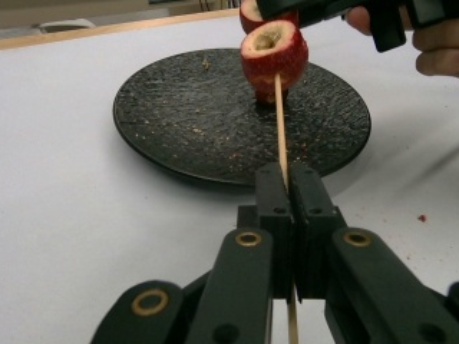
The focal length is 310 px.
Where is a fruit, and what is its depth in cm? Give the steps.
Pixel: (274, 53)
Edge pixels: (245, 75), (306, 44)
Size in pixels = √((306 − 245)² + (75 − 44)²) = 68 px
Actual size ≈ 3.5 cm
Distance = focal length × actual size / size in pixels = 310 × 3.5 / 68 = 16.0 cm
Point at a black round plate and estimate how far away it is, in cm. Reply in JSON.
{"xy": [192, 121], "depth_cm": 25.4}
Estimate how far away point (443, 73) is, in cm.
17.2
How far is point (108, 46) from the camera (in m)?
0.373
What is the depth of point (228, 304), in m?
0.053
